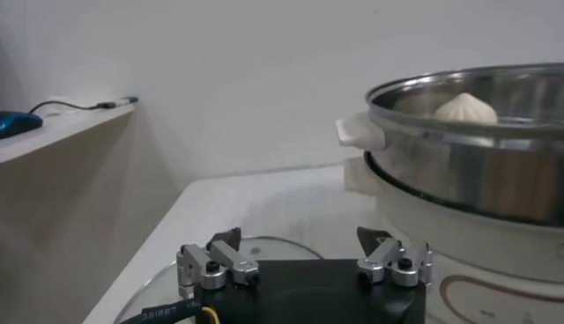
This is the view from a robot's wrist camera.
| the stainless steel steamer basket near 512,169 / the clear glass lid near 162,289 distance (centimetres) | 41.9 |
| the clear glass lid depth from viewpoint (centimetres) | 39.9 |
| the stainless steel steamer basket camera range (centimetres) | 19.7 |
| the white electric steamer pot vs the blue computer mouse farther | blue computer mouse |
